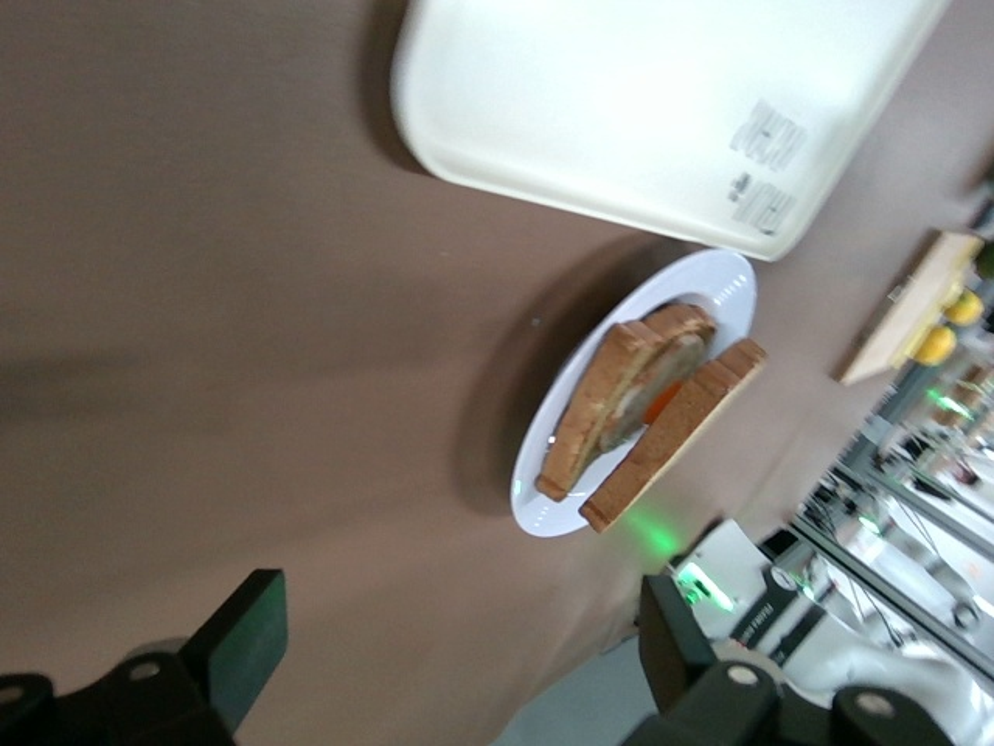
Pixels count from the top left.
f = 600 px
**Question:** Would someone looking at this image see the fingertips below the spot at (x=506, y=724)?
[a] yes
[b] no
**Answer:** [b]

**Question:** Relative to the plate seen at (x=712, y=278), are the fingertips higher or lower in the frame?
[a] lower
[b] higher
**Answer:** [a]

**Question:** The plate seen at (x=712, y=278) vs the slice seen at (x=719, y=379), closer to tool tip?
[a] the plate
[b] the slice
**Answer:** [b]

